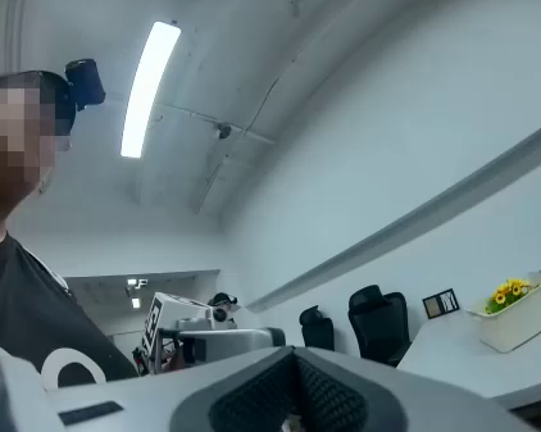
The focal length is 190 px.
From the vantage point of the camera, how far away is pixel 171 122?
1.966 meters

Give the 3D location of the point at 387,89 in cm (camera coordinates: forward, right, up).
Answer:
(127.4, 86.0, 104.4)

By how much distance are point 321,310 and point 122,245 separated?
2.573 metres

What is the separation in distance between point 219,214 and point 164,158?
1.255 m

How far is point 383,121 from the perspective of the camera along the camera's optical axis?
4.226 ft

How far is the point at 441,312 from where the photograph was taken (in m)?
0.868

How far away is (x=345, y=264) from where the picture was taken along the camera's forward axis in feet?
5.106

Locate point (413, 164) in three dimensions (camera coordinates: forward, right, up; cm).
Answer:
(109.4, 92.5, 38.3)

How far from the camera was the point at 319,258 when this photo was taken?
1.629 metres

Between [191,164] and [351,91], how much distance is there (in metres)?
1.994

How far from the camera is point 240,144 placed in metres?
2.261

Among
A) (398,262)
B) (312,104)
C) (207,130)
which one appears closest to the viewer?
(398,262)

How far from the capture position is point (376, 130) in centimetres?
133.4

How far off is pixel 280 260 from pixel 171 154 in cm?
179.6

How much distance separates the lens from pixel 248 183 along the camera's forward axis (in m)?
2.680

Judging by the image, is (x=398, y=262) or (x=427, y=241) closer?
(x=427, y=241)

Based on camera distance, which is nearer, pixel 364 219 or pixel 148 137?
pixel 364 219

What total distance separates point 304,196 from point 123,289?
132.25 inches

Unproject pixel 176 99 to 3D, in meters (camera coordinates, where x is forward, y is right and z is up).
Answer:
(1.760, -0.920, 1.140)

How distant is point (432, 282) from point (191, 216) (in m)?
3.141

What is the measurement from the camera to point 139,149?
62.03 inches

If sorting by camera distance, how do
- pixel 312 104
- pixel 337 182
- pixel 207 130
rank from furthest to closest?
pixel 207 130
pixel 312 104
pixel 337 182
